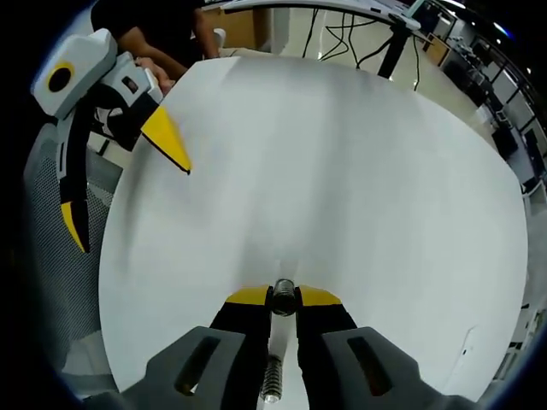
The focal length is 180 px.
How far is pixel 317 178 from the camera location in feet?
0.583

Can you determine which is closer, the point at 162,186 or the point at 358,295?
the point at 358,295

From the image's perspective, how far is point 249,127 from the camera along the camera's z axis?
7.76 inches

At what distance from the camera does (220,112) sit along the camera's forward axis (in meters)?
0.207

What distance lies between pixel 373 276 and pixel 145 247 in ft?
0.791

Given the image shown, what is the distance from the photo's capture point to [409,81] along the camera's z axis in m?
1.384

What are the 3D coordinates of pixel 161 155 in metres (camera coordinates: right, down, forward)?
(-0.154, -0.069, 0.190)

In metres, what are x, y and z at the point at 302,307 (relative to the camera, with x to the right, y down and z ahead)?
(0.011, 0.049, 0.080)

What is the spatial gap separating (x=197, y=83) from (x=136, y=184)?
0.199 m

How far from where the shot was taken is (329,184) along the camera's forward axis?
0.175 m

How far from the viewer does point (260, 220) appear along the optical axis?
166 millimetres

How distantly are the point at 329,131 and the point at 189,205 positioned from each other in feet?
0.581

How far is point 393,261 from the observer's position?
0.499ft

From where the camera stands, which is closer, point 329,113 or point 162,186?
point 162,186

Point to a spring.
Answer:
(272, 376)

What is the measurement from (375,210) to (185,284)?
0.203 m

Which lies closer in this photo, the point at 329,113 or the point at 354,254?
the point at 354,254

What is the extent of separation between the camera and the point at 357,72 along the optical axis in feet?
0.791
